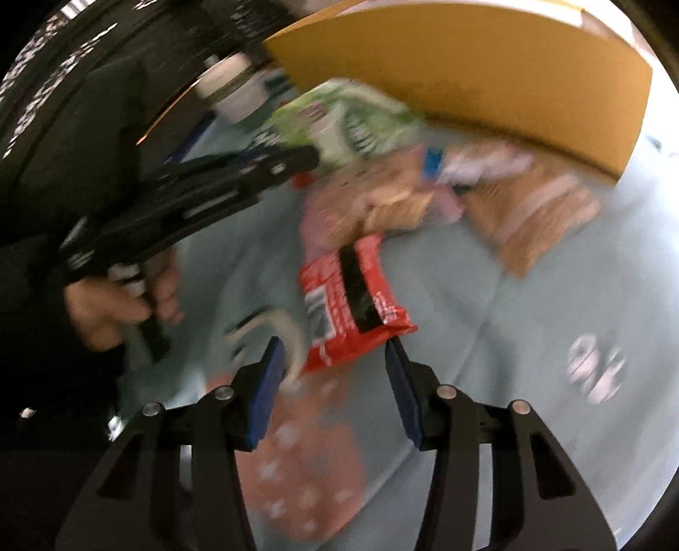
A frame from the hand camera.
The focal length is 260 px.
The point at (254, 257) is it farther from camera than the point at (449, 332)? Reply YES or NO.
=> YES.
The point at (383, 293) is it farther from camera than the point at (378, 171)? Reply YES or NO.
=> NO.
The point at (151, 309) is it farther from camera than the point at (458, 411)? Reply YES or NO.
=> YES.
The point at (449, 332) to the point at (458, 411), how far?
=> 2.9 inches.
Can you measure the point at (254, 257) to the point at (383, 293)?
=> 5.1 inches.
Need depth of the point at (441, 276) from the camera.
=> 5.7 inches.
